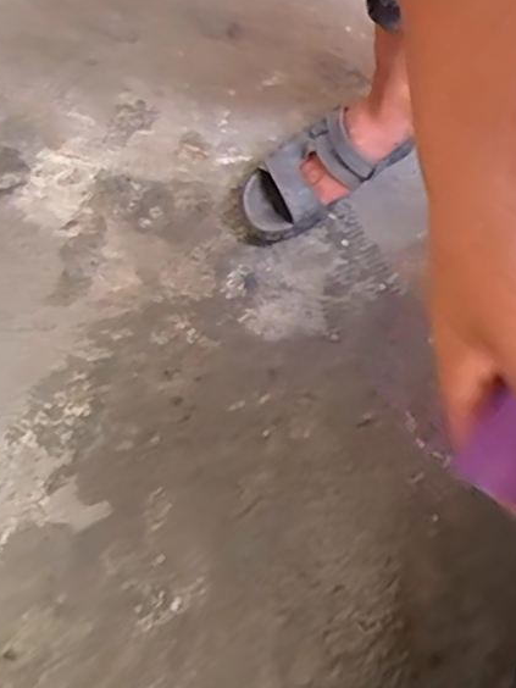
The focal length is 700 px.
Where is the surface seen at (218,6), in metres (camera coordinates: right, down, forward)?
(-0.060, -0.500, 0.980)

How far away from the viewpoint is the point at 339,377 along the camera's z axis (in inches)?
31.50

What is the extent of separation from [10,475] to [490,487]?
2.064 ft

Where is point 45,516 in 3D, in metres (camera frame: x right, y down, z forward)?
(-0.213, 0.168, 0.794)

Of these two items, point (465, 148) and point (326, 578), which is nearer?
point (465, 148)

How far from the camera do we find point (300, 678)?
730 mm

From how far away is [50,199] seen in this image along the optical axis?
0.898 metres

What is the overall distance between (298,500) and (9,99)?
2.136 ft

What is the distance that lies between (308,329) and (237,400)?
0.111m

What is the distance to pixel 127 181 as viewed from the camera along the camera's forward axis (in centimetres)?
89.5

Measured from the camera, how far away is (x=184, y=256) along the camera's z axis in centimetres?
85.5

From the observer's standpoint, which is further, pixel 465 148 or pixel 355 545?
pixel 355 545

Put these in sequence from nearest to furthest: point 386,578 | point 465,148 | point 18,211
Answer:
1. point 465,148
2. point 386,578
3. point 18,211

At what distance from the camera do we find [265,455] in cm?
78.6

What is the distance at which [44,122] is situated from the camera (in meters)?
0.934

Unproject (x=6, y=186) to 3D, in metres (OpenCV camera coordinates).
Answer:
(-0.318, -0.207, 0.913)

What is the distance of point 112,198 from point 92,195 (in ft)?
0.090

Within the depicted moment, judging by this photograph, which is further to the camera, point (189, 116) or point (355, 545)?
point (189, 116)

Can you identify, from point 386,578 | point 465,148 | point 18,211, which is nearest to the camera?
point 465,148

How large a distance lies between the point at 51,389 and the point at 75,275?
136 millimetres

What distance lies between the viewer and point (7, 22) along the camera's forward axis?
3.284 feet

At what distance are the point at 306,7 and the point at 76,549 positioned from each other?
75.5 centimetres

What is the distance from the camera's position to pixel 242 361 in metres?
0.814
